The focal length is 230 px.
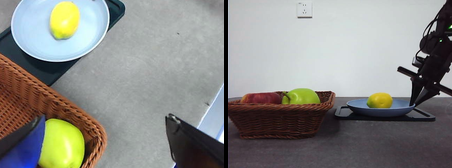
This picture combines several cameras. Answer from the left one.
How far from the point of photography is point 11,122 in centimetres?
40.6

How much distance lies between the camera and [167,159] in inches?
15.50

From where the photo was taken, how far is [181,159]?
108 mm

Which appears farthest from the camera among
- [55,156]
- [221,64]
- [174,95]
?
[221,64]

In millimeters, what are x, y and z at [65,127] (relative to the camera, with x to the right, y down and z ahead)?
(-66, 62, 332)

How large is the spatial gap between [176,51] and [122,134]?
206 millimetres

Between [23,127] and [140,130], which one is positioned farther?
[140,130]

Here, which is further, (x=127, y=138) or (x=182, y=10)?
(x=182, y=10)

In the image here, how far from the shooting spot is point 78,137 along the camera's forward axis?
331mm

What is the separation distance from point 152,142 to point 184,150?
31.0 cm

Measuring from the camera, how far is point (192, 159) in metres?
0.098

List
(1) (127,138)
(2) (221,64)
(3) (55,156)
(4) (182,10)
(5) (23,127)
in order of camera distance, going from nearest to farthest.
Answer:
(5) (23,127) < (3) (55,156) < (1) (127,138) < (2) (221,64) < (4) (182,10)

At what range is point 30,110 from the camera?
412mm

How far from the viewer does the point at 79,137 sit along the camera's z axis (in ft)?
1.092

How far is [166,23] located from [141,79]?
152 mm

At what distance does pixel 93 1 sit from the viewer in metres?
0.516

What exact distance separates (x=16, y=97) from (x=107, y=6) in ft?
0.868

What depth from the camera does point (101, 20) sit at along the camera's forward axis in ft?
1.634

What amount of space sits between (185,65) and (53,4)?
0.319 metres

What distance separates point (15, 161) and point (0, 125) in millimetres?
349

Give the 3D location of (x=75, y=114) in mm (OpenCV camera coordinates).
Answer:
(-57, 47, 359)

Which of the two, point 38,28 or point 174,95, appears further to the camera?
point 38,28

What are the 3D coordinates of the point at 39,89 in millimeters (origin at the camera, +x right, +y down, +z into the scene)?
(-116, 9, 374)
